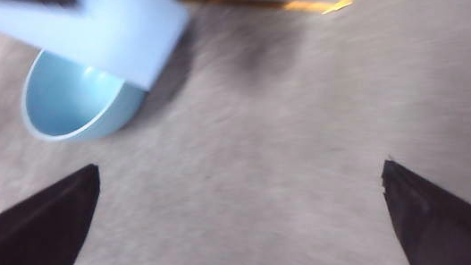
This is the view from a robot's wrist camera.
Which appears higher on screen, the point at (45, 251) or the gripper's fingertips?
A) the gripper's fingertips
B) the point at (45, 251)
A
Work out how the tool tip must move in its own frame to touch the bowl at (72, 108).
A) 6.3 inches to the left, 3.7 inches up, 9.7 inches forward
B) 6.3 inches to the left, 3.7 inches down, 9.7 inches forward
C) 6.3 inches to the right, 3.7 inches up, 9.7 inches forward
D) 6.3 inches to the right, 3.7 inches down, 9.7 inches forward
B
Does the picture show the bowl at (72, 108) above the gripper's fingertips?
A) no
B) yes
B
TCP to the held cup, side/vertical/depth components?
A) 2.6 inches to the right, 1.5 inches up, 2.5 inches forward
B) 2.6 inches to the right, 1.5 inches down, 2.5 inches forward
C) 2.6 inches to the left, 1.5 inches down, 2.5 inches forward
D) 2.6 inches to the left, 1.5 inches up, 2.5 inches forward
D
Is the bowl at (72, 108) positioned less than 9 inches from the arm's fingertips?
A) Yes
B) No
B
